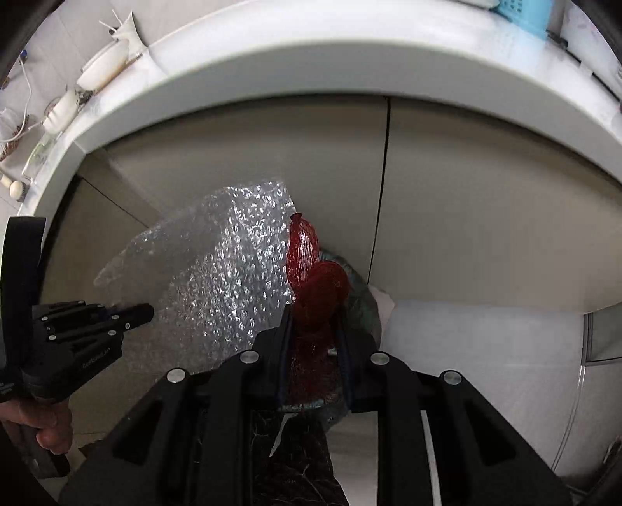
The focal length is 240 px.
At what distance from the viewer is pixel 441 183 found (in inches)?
8.28

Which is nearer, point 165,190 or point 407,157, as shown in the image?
point 407,157

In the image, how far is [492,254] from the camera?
307mm

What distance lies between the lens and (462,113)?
0.129 meters

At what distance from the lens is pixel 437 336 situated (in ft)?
2.470

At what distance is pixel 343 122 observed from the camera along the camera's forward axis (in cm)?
17.2

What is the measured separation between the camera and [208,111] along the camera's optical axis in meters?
0.175

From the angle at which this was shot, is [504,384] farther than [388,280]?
Yes

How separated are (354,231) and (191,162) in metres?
0.247

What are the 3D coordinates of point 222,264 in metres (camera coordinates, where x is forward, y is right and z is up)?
(0.181, -0.076, -0.009)

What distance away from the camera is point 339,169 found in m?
0.230

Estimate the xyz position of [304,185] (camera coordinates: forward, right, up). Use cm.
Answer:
(26.9, -1.5, 7.8)

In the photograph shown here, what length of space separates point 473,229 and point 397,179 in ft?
0.450

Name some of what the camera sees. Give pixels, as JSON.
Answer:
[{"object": "blue basket", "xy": [524, 15]}, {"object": "red mesh net bag", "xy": [313, 283]}]

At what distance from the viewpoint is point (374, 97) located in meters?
0.143

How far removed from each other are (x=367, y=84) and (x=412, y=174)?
11.5 centimetres

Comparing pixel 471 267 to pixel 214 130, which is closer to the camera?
pixel 214 130

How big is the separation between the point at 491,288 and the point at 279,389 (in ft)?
1.891
